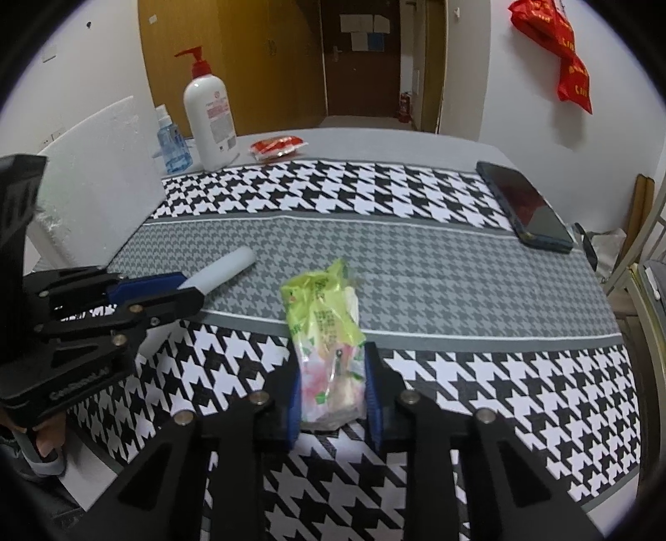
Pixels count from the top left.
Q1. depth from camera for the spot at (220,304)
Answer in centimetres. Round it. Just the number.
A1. 16

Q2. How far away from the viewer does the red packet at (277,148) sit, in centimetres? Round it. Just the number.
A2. 30

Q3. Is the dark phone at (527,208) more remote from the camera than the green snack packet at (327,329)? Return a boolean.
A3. True

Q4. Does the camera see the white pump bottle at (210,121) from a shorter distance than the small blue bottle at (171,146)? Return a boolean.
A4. True

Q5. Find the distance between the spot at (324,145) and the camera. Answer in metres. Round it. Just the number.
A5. 0.34

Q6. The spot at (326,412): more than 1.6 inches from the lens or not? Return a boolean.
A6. True

